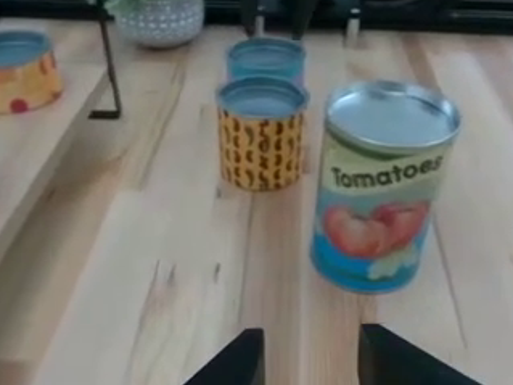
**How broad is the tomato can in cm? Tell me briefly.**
6.0 cm wide.

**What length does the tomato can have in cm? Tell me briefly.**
Roughly 11.4 cm at its longest.

